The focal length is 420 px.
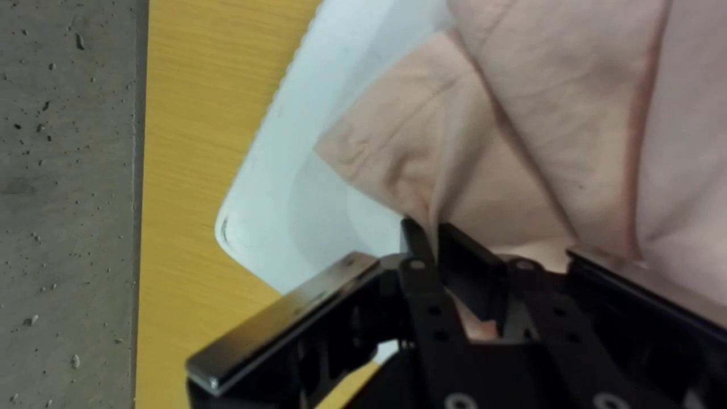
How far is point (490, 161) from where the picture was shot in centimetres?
15.4

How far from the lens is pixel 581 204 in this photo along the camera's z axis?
143 mm

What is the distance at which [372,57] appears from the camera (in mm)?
153

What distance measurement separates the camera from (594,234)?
0.475ft

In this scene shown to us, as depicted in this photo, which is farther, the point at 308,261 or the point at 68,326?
the point at 68,326

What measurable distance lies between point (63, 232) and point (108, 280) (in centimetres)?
8.0

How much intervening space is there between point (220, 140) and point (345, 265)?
266 mm

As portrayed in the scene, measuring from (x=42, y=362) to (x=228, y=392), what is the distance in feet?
1.18

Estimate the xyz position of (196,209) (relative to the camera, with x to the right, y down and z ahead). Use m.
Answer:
(-0.151, 0.005, 0.379)

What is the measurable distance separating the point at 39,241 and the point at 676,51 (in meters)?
0.38

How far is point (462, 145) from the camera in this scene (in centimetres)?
15.0

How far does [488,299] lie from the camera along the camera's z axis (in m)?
0.11

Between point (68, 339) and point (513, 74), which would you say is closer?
point (513, 74)

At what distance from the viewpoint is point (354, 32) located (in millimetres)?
152

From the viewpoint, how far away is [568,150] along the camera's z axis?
141 millimetres

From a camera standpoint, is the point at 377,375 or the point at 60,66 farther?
the point at 60,66

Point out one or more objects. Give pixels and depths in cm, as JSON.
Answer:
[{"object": "shirt", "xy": [545, 125], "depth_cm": 14.2}, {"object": "white box", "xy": [272, 221], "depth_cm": 18.1}]

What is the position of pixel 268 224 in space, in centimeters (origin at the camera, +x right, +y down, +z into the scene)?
(-4.1, 0.9, 18.2)
